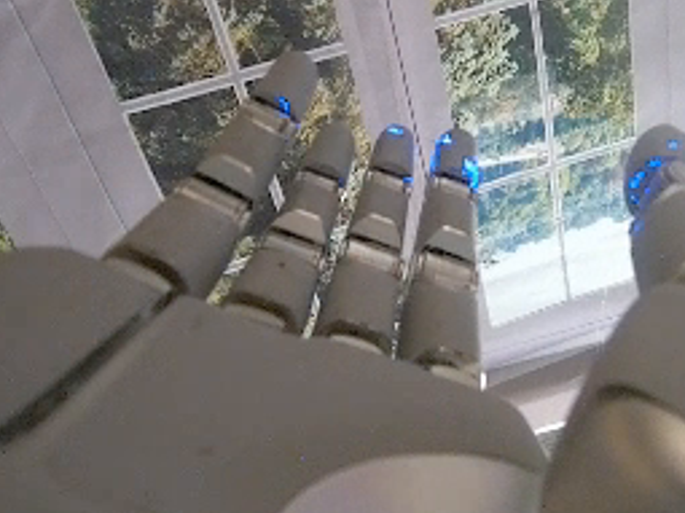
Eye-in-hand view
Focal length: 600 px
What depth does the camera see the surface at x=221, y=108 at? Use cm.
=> about 65.1 centimetres
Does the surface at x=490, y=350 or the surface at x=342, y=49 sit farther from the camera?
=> the surface at x=490, y=350
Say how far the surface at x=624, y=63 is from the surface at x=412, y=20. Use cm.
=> about 26.5 centimetres
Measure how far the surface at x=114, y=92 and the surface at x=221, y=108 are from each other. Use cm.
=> about 10.0 centimetres
